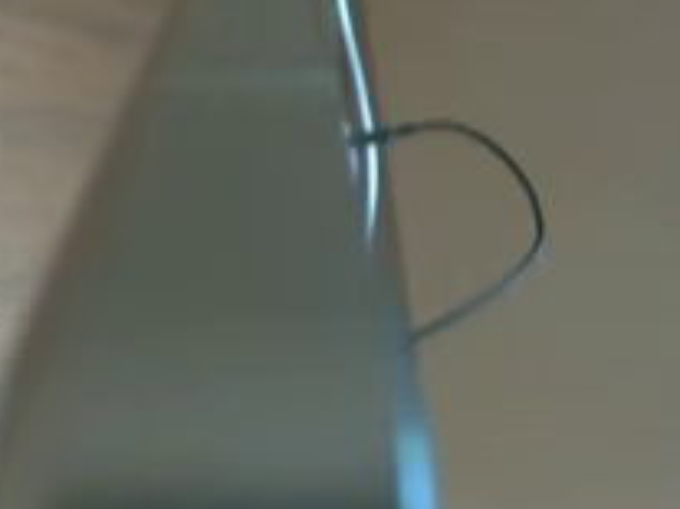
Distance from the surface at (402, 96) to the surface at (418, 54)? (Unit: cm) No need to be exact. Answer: 4 cm.
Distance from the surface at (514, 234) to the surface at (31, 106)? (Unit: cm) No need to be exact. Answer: 65 cm.
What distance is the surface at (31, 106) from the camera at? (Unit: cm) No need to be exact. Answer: 39 cm.
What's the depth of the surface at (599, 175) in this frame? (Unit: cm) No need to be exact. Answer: 95 cm.
